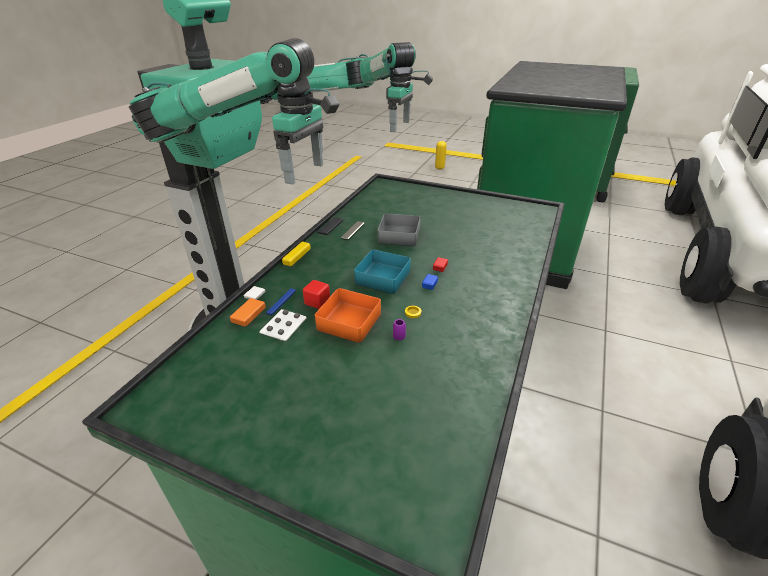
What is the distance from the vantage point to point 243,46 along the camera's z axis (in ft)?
22.41

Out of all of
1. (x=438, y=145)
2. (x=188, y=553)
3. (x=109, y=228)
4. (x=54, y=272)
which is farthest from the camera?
(x=438, y=145)

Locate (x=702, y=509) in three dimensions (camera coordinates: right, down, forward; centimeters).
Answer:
(119.2, 82.9, 164.3)

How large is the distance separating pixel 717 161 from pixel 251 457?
11.216ft

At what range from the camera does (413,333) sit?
1.11 metres

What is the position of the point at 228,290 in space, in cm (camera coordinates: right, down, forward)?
(-71.9, 1.2, 203.1)

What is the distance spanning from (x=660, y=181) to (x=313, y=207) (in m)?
3.25

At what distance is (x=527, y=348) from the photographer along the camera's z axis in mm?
1042

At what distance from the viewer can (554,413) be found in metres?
2.00

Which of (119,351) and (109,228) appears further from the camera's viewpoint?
(109,228)

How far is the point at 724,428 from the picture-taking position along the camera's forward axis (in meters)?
1.63

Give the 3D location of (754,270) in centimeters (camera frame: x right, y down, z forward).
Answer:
(190.1, -9.0, 225.3)

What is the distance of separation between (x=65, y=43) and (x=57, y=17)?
0.951ft

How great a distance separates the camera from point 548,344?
2.37 meters

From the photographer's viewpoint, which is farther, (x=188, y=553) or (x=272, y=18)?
(x=272, y=18)

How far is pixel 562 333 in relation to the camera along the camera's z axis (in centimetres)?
244.4

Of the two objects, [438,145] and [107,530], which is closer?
[107,530]

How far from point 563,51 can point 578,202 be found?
12.332 ft

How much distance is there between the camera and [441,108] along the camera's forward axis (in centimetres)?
613.7

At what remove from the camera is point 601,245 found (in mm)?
3217

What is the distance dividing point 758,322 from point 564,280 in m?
1.07

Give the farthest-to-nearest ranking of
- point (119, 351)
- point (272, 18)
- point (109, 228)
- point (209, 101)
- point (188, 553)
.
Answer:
1. point (272, 18)
2. point (109, 228)
3. point (119, 351)
4. point (188, 553)
5. point (209, 101)

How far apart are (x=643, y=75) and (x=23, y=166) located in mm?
6856
